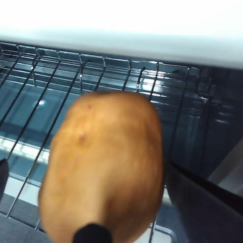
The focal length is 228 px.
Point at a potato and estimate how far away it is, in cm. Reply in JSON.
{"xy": [106, 162], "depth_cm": 8.9}
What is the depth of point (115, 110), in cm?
10.1
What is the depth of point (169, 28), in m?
0.05
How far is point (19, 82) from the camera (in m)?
0.28
